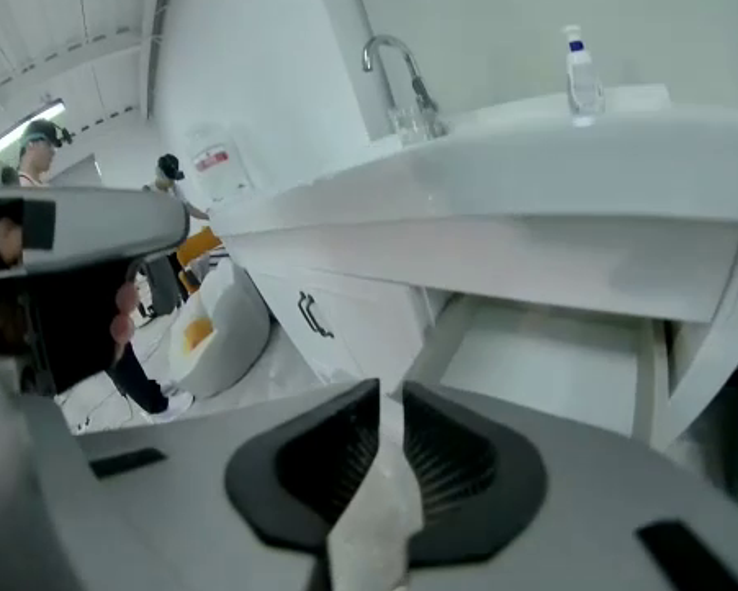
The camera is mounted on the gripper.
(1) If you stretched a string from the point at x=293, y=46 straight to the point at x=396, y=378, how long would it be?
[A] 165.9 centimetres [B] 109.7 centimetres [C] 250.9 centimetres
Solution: [B] 109.7 centimetres
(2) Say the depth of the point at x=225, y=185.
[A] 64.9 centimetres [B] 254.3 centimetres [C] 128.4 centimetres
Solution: [C] 128.4 centimetres
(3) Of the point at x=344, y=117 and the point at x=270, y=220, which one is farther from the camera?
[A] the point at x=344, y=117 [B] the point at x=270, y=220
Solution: [A] the point at x=344, y=117
